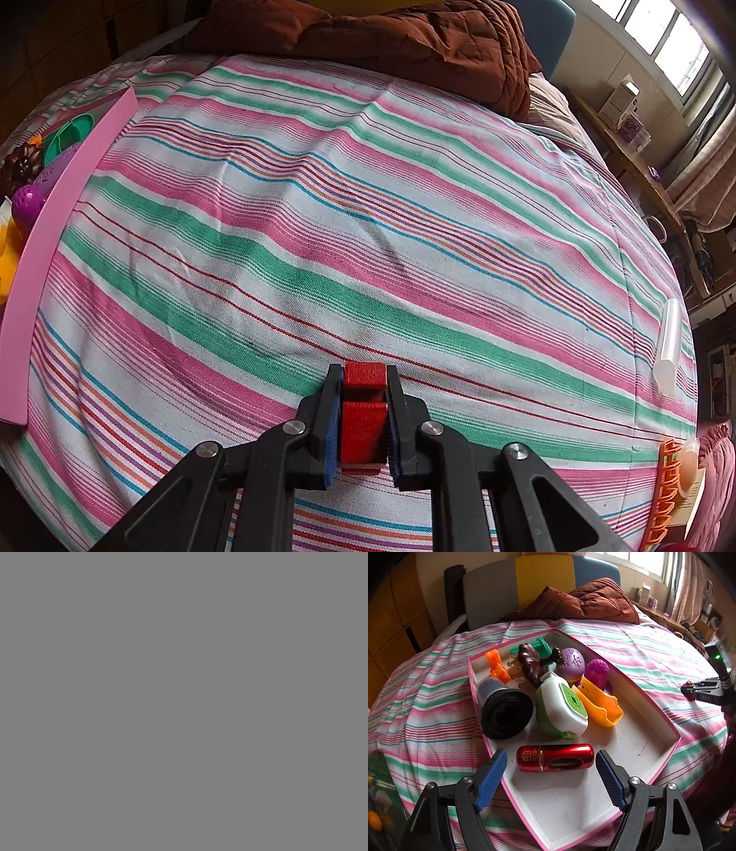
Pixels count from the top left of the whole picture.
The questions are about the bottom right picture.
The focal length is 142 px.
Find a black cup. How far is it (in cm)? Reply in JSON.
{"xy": [503, 710], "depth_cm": 13.6}
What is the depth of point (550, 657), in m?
0.17
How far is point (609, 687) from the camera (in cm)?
19.5
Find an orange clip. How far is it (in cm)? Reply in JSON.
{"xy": [499, 667], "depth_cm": 19.3}
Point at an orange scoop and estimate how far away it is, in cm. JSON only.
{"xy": [600, 703], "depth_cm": 15.9}
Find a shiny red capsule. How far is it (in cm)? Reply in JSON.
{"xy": [554, 757], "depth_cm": 11.9}
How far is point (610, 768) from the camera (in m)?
0.09
